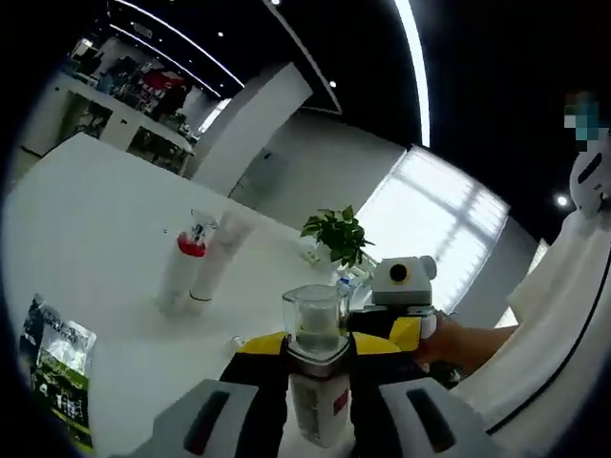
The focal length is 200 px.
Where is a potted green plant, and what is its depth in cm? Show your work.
Pixel: (337, 234)
Opposite edges: (317, 213), (363, 251)
Apparent size = sqrt((363 - 317)^2 + (251 - 213)^2) = 60 px
Actual size ≈ 33.7 cm
Distance = focal length * actual size / apparent size = 200 * 33.7 / 60 = 112.3 cm
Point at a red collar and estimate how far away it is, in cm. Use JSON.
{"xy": [192, 249], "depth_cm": 22.1}
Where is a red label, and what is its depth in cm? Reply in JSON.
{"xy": [340, 402], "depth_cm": 9.7}
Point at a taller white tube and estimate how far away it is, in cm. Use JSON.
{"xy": [218, 258], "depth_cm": 27.1}
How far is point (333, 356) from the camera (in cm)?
9.2
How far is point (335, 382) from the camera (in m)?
0.09
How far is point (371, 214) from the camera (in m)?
2.49
